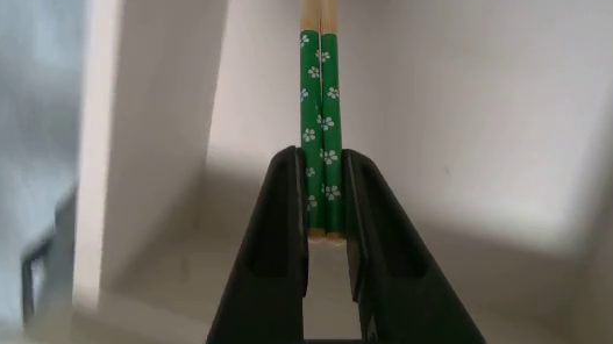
[INFO] the point at column 392, row 171 z-depth: 0.31 m
[INFO] camera depth of the point at column 426, row 7: 0.28 m
[INFO] distance between the point at column 444, row 214 and the point at column 498, row 179: 0.05 m
